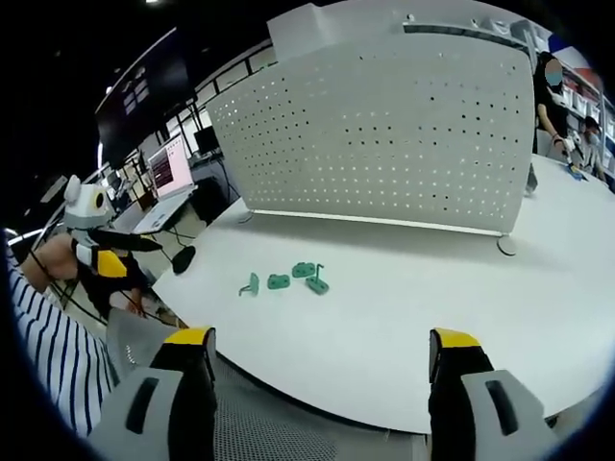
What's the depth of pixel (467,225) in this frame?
333 mm
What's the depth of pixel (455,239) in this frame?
338 mm
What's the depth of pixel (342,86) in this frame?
275 mm
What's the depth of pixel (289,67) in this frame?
277 mm
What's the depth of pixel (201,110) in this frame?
3861 mm
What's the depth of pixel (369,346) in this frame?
237 mm
